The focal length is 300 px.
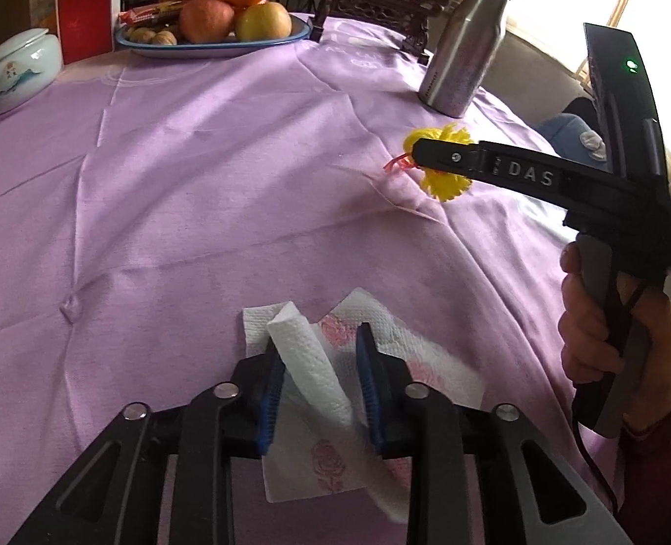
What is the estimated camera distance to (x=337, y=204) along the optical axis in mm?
183

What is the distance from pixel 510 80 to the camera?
0.948m

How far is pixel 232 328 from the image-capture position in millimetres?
126

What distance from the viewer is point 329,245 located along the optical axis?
0.164 metres

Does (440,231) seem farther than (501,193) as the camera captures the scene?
No

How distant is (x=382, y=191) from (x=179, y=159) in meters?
0.140

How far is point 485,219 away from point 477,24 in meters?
0.245

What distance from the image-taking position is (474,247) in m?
0.196

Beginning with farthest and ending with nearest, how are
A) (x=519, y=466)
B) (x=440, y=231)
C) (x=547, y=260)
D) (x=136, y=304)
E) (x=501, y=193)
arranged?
(x=501, y=193) > (x=547, y=260) > (x=440, y=231) > (x=136, y=304) > (x=519, y=466)

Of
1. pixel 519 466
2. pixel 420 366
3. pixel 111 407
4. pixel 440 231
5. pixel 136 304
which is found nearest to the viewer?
pixel 519 466

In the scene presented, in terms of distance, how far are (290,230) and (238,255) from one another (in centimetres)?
3.3

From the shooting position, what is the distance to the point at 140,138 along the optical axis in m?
0.172

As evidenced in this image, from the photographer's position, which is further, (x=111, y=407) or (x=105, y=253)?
(x=105, y=253)

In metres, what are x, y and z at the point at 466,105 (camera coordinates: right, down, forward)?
(0.171, -0.211, 0.320)

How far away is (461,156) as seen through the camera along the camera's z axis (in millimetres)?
146

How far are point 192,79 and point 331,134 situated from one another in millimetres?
158

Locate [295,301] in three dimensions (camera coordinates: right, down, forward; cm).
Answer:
(-1.9, 1.3, 14.1)

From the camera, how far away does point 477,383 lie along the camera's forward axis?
140mm

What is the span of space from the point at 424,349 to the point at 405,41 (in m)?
0.615

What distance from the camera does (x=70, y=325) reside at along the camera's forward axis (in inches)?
3.90

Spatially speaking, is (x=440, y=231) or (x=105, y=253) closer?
(x=105, y=253)

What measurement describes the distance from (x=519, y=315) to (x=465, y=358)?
0.063m

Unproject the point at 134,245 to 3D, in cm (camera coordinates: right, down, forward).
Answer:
(-10.2, -1.3, 12.9)
